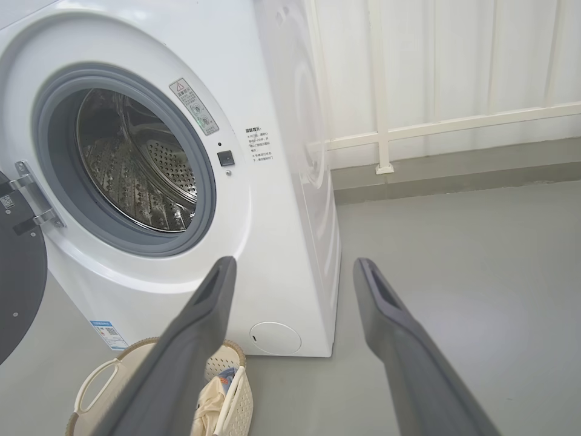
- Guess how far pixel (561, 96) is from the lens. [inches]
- approx. 43.0 in
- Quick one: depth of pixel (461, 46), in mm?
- approx. 1095 mm
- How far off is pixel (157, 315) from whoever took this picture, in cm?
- approx. 63.9 cm
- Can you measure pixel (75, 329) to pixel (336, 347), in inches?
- approx. 33.6 in
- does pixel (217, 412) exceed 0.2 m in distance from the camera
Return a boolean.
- true
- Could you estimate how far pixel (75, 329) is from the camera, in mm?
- approx. 924 mm
